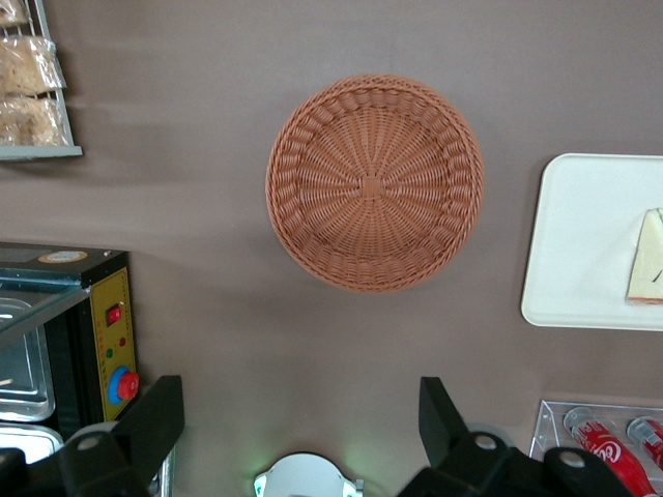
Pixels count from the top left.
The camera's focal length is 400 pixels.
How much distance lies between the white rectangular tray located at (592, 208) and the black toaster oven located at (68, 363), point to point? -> Roughly 77.2 cm.
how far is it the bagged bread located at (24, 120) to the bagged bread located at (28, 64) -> Roughly 7.5 cm.
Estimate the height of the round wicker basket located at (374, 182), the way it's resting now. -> Roughly 5.9 cm.
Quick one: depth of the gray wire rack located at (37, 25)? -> Roughly 54.9 cm.
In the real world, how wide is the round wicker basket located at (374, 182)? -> Roughly 28.8 cm.
